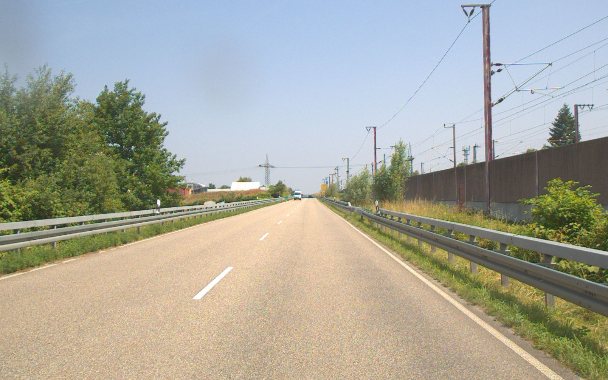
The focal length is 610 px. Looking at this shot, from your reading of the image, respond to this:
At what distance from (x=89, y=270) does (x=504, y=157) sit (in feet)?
78.0

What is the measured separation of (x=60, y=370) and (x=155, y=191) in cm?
3167

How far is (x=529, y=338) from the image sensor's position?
6587 millimetres

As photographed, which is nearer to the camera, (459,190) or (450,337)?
(450,337)

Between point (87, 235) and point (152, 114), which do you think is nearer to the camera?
point (87, 235)

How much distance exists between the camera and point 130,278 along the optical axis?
37.6 feet

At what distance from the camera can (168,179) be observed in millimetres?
37305

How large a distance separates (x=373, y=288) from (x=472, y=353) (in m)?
4.16

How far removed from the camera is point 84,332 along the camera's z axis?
22.7 feet

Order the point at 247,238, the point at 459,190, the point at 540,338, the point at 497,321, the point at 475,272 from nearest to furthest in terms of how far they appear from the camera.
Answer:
1. the point at 540,338
2. the point at 497,321
3. the point at 475,272
4. the point at 247,238
5. the point at 459,190

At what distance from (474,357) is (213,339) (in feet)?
9.05

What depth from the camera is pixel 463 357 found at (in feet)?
19.1

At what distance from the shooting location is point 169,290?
32.7ft

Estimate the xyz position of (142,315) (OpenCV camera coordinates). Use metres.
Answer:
(-2.07, 1.54, 7.93)

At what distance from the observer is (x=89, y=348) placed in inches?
247

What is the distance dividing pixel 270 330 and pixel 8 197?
1553 cm

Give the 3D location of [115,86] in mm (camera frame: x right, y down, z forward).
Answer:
(-11284, -5929, 37030)

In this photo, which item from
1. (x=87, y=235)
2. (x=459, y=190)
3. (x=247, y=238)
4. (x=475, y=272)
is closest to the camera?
(x=475, y=272)

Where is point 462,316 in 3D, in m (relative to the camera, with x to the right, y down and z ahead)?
(2.08, 1.57, 7.91)

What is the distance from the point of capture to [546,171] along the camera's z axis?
1007 inches

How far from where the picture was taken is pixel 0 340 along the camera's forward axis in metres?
6.65

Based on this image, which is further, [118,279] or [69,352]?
[118,279]

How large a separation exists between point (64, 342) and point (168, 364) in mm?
1526
